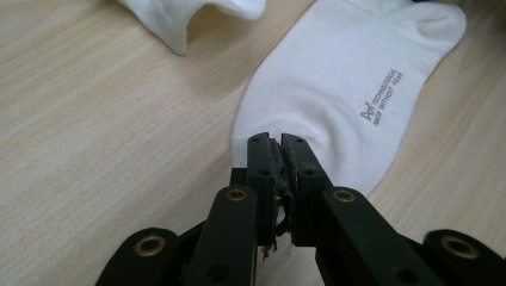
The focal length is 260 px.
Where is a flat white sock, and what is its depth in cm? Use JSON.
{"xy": [351, 84], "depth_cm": 14.1}
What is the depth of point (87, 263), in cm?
9.0
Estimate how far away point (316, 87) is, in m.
0.132
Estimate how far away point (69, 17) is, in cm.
12.6
